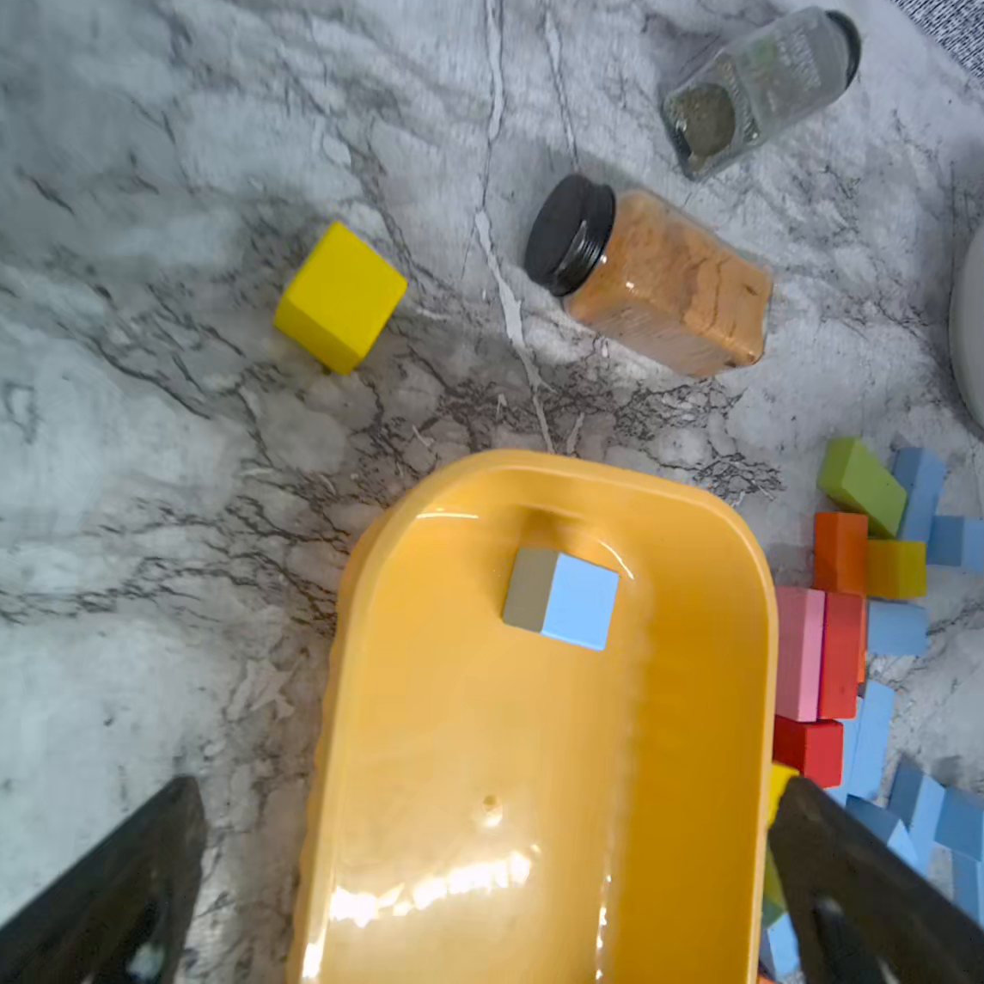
**Question:** To centre the lone yellow cube at pixel (342,298) in the frame, would a right or left pan of the camera help?
[1] right
[2] left
**Answer:** 2

**Question:** Moving the lone yellow cube at pixel (342,298) away from the photo's centre by pulling: which side is the puller on, left or right?
[1] right
[2] left
**Answer:** 2

